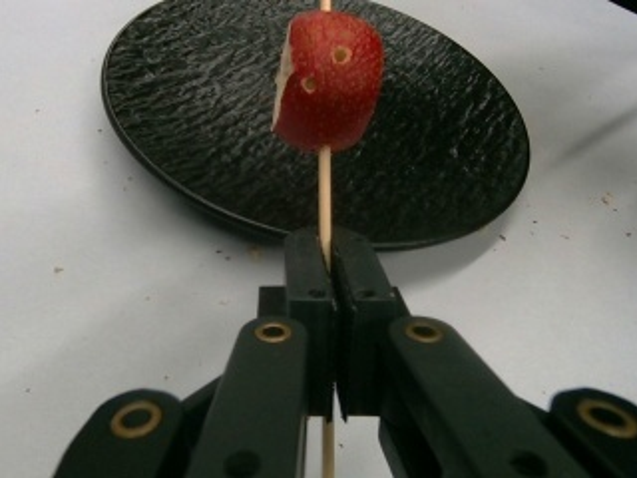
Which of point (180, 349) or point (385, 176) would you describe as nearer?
point (180, 349)

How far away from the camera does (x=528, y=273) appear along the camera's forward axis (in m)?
0.195

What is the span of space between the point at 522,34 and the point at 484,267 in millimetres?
258

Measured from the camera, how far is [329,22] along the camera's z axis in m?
0.086

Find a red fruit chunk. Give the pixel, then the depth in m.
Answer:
[327,80], 0.086 m

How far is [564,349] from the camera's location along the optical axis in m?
0.175

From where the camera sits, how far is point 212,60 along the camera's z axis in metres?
0.222

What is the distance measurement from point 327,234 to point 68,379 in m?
0.092

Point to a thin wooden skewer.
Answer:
[325, 196]

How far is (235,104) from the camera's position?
20.6 centimetres

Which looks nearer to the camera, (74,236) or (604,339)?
(74,236)

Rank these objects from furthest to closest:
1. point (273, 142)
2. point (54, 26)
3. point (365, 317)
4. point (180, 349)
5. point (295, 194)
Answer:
1. point (54, 26)
2. point (273, 142)
3. point (295, 194)
4. point (180, 349)
5. point (365, 317)

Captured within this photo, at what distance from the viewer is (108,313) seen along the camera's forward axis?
140 millimetres

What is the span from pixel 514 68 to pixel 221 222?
25.4 cm

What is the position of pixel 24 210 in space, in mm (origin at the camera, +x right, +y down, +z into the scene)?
(-114, -11, 156)

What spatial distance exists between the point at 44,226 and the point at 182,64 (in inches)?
4.20

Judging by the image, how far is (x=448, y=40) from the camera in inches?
10.55

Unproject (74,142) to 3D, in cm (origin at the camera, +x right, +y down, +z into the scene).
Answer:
(-11.0, -4.3, 18.3)

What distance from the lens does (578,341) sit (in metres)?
0.178
